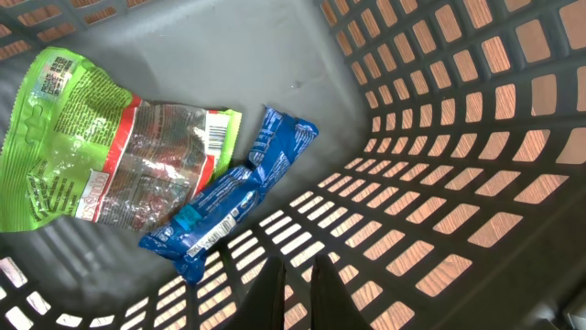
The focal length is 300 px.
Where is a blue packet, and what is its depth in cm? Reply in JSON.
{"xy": [181, 241], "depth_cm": 24.4}
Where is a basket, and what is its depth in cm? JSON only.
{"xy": [436, 83], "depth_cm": 24.9}
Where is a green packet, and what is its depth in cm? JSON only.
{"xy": [111, 157], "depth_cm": 22.4}
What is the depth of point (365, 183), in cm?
26.5
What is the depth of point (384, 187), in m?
0.24
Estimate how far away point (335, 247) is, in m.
0.20
